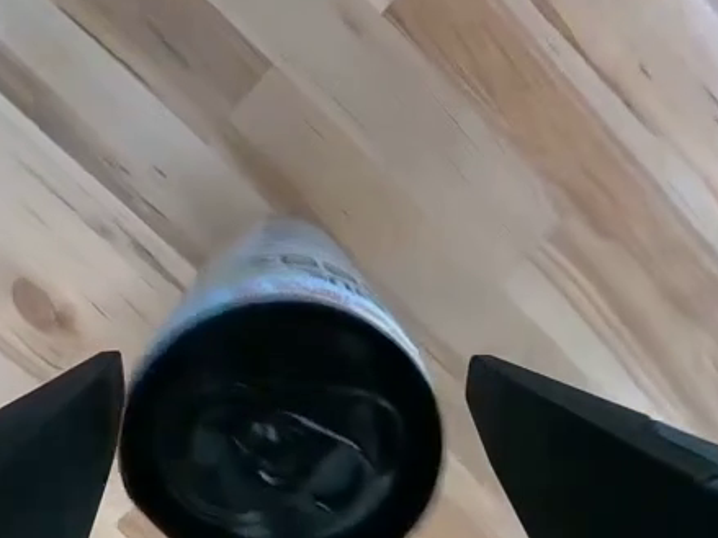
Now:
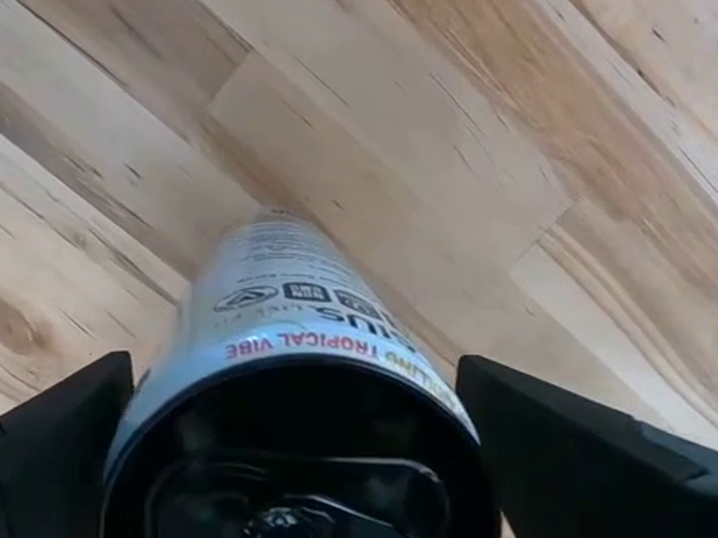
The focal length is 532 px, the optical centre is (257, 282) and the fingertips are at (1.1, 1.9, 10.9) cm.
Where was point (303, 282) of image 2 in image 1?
[298, 254]
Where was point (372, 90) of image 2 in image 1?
[380, 108]
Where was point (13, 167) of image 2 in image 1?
[50, 162]
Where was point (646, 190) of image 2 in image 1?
[631, 213]
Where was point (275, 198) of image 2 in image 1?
[287, 203]
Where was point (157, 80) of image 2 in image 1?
[184, 88]
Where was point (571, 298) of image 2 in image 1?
[559, 312]
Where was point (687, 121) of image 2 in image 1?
[671, 152]
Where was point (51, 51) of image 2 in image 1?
[90, 57]
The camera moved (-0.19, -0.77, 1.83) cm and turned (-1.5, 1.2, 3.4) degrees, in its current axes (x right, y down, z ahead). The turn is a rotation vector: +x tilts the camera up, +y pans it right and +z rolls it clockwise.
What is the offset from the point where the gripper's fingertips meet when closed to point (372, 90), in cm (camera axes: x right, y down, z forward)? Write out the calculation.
Match in image 1: (380, 108)
Lens distortion: small
Without the rotation = (380, 108) rotated by (1.5, -1.2, -3.4) degrees = (358, 87)
Shift in x = 358 − 372 = -14 px
Pixels from centre = 358 − 257 = 101 px
Depth = (focal length × move right − pixels from centre × move ahead) ÷ shift = (532 × (-0.19) − 101 × 1.83) ÷ (-14) = (-101.08 − 184.83) ÷ (-14) = -285.91 ÷ (-14) = 20.4 cm
Right of the camera = (x − centre x) × depth ÷ focal length = (372 − 257) × 20.4 ÷ 532 = 4.4 cm
Down from the camera = (y − centre y) × depth ÷ focal length = (90 − 282) × 20.4 ÷ 532 = -7.4 cm
From the fingertips = (right, down, depth) − fingertips = (4.4, -7.4, 20.4) − (1.1, 1.9, 10.9) = (3.3, -9.3, 9.5) cm
Between the fingers? no
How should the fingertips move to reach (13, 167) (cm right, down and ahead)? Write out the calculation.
Match in image 1: (50, 162)
Lens distortion: small
Without the rotation = (50, 162) rotated by (1.5, -1.2, -3.4) degrees = (28, 159)
Shift in x = 28 − 13 = 15 px
Pixels from centre = 28 − 257 = -229 px
Depth = (focal length × move right − pixels from centre × move ahead) ÷ shift = (532 × (-0.19) − (-229) × 1.83) ÷ 15 = (-101.08 − (-419.07)) ÷ 15 = 317.99 ÷ 15 = 21.2 cm
Right of the camera = (x − centre x) × depth ÷ focal length = (13 − 257) × 21.2 ÷ 532 = -9.7 cm
Down from the camera = (y − centre y) × depth ÷ focal length = (167 − 282) × 21.2 ÷ 532 = -4.6 cm
From the fingertips = (right, down, depth) − fingertips = (-9.7, -4.6, 21.2) − (1.1, 1.9, 10.9) = (-10.8, -6.5, 10.3) cm
Between the fingers? no
